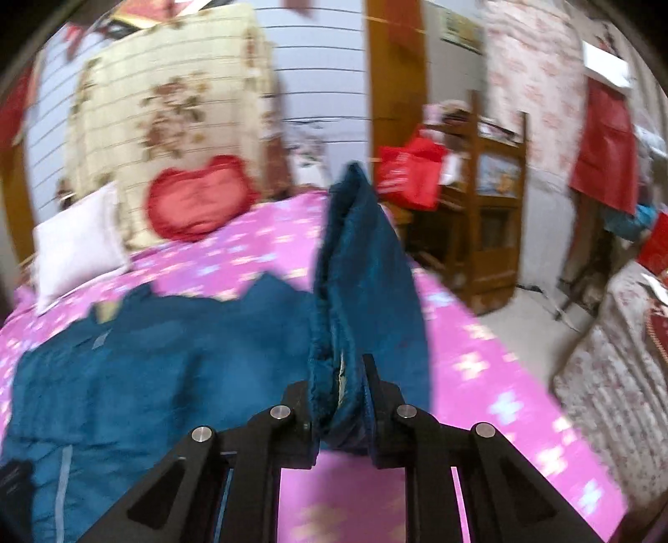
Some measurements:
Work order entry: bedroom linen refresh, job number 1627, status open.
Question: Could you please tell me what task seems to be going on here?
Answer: The gripper appears to be folding or handling a garment laid out on a bed.

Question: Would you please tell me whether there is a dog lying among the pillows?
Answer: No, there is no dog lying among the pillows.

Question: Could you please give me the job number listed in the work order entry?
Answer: Job number 1627

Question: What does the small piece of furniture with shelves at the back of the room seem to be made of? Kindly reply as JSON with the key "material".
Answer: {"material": "wood"}

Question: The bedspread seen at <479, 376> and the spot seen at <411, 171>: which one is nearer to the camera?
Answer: Of the two, the bedspread seen at <479, 376> and the spot seen at <411, 171>, the one nearest the camera is the bedspread.

